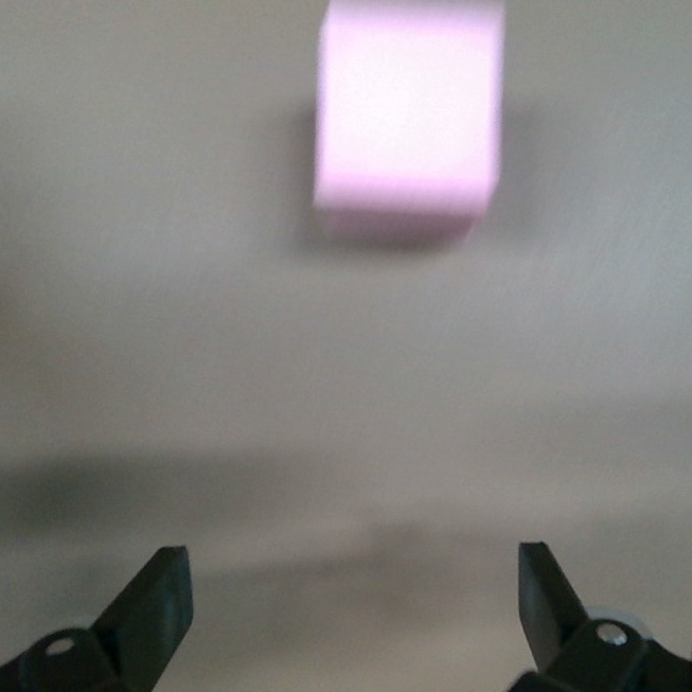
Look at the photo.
As shown by the wrist cam, the gripper reaches the pink block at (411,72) in aim by moving up.
In this image, the pink block sits on the gripper's right.
The pink block has a depth from the camera of 7.3 inches.
